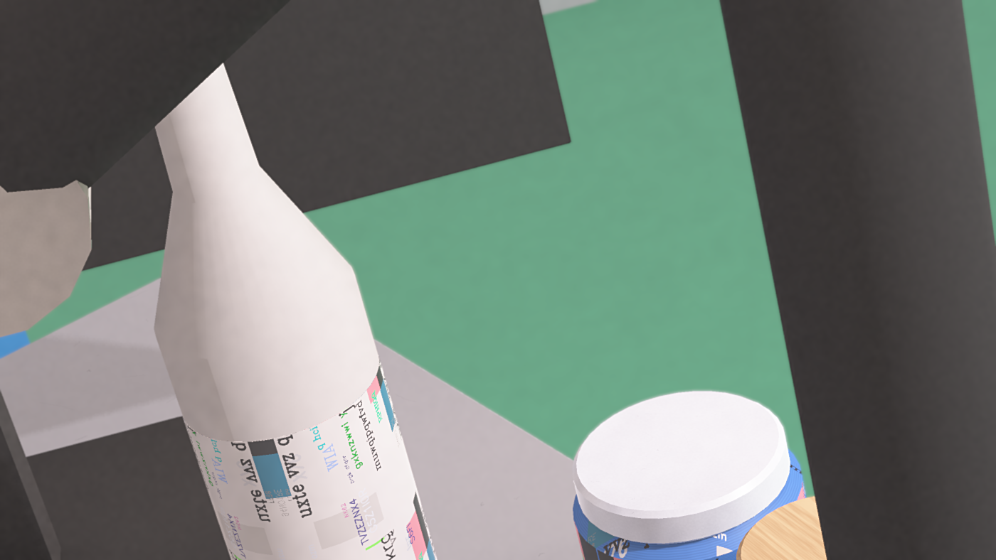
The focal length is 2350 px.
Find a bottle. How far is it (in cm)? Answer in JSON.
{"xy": [274, 358], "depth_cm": 83.1}
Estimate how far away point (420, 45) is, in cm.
98.7
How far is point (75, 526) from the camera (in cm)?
108.7
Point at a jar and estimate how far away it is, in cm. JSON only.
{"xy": [681, 478], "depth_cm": 85.4}
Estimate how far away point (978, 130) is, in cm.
52.5
